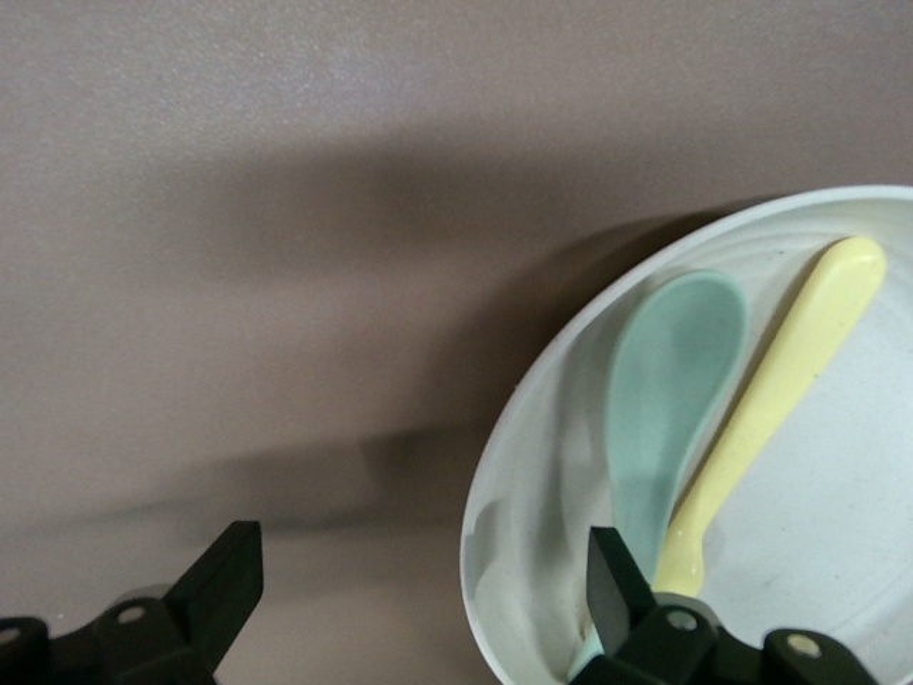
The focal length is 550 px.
(1) Need the green spoon @ (679, 346)'s length.
1. 0.152 m 2. 0.076 m
Solution: 2. 0.076 m
(2) I want to know how far the plate is from the camera.
1. 0.202 m 2. 0.410 m
Solution: 1. 0.202 m
(3) What is the true 3D distance from the plate @ (809, 543) to the green spoon @ (679, 346)?
1. 0.111 m 2. 0.072 m
Solution: 1. 0.111 m
